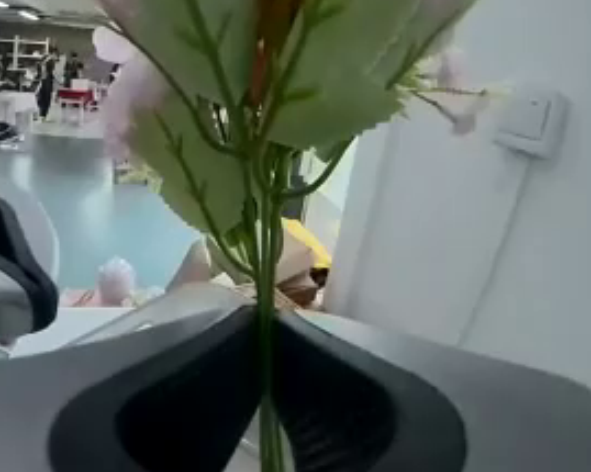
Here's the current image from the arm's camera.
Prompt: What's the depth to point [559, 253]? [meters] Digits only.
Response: 0.383

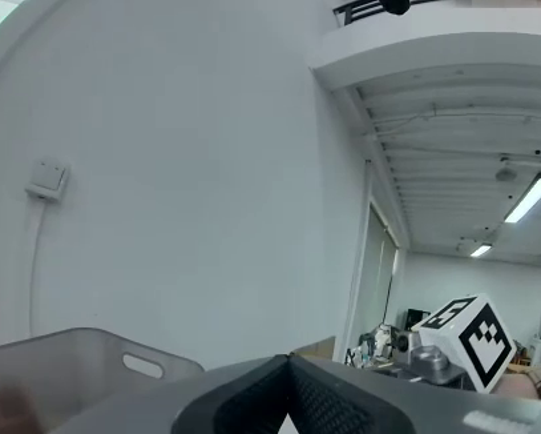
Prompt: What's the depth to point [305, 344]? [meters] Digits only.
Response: 1.061

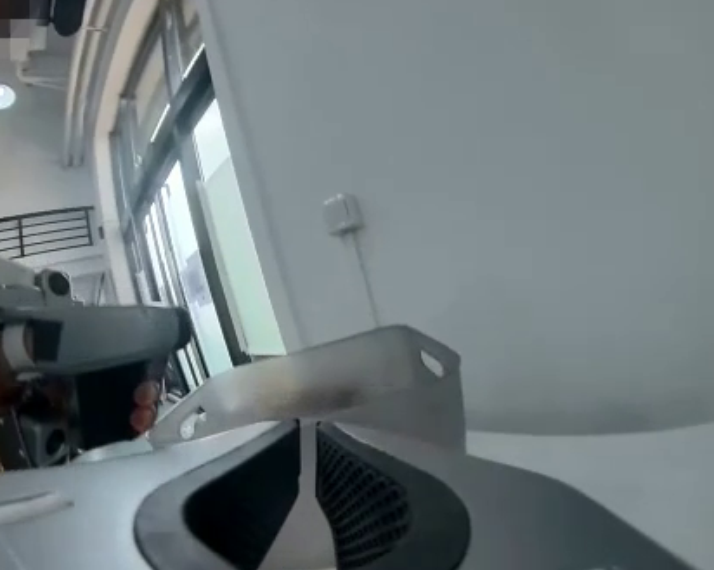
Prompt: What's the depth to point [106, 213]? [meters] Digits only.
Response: 2.848

